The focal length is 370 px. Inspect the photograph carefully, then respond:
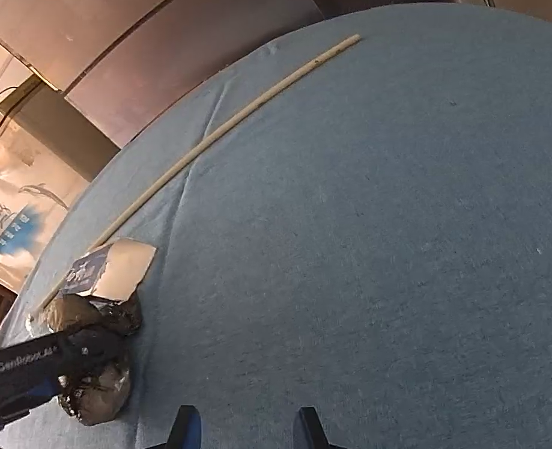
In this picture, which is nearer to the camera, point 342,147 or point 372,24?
point 342,147

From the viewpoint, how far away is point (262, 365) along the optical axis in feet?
0.602

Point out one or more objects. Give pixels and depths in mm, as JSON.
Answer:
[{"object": "box", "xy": [110, 271], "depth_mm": 271}, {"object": "bag", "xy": [101, 394], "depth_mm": 195}]

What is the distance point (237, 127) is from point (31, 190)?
38.24 inches

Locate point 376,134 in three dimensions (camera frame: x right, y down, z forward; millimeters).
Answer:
(73, -68, 260)

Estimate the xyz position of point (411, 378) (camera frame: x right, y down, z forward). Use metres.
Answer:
(0.059, 0.062, 0.139)

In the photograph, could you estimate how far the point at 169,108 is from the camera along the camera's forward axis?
0.626 metres

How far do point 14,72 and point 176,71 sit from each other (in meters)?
1.250

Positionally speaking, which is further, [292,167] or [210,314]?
[292,167]

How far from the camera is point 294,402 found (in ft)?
0.524

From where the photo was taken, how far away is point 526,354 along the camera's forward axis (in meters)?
0.118

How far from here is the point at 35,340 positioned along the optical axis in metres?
0.156

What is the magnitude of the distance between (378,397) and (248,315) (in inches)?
3.74

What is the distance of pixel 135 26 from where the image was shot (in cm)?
60.3

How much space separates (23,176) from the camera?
0.976 metres

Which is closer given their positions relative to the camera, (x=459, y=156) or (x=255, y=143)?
(x=459, y=156)

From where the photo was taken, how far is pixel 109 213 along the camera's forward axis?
46.6 centimetres

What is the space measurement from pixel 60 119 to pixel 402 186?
1058 mm
